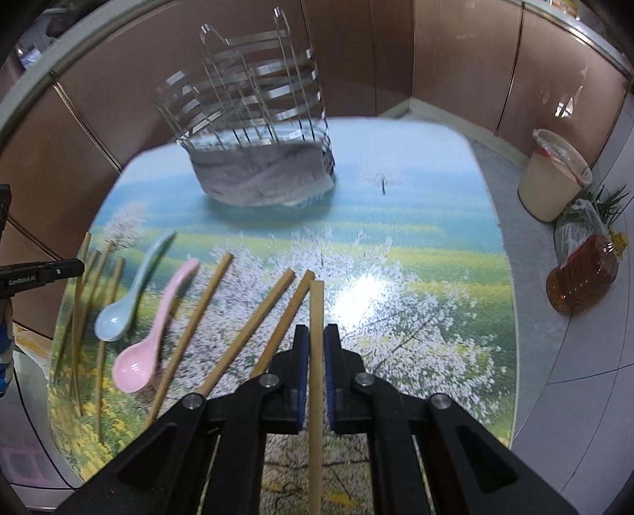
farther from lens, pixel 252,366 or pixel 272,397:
pixel 252,366
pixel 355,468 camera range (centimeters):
12.8
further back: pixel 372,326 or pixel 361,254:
pixel 361,254
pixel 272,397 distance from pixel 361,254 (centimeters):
15.4
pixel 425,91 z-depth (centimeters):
90.4
